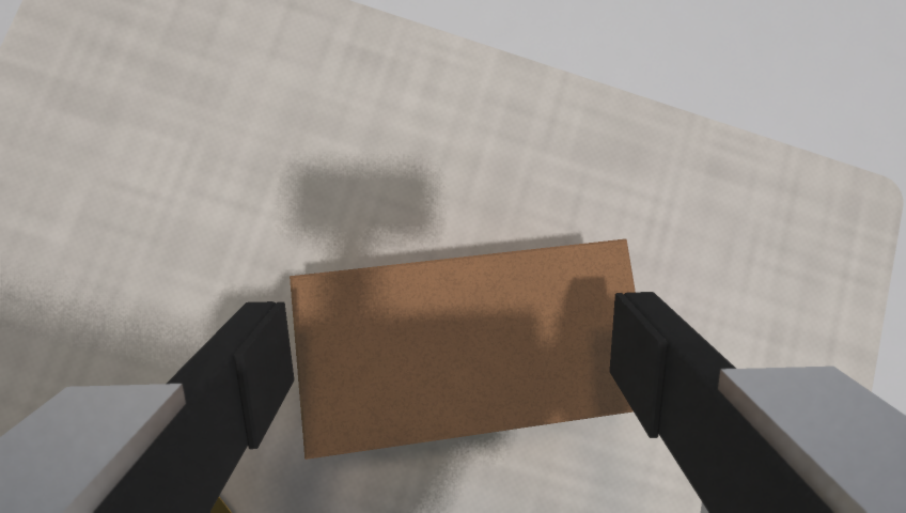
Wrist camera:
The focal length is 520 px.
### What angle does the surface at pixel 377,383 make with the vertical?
around 90°

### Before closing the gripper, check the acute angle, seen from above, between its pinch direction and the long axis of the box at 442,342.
around 5°

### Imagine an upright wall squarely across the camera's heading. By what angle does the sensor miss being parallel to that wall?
around 81°

